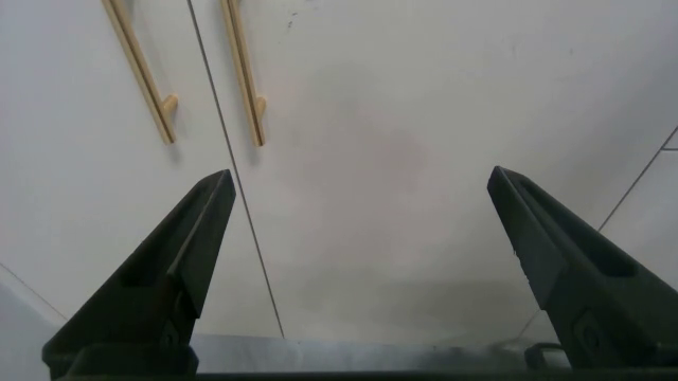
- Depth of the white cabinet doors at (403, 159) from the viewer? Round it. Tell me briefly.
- It's roughly 32 cm from the lens.
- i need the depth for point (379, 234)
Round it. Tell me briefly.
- Depth: 40 cm.
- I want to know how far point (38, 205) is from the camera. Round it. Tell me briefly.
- That's 39 cm.
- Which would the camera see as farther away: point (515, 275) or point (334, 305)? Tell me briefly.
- Point (334, 305), it's more distant.
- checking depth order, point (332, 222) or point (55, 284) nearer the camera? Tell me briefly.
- The nearer one is point (332, 222).
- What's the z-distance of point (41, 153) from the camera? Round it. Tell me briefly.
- Around 34 cm.
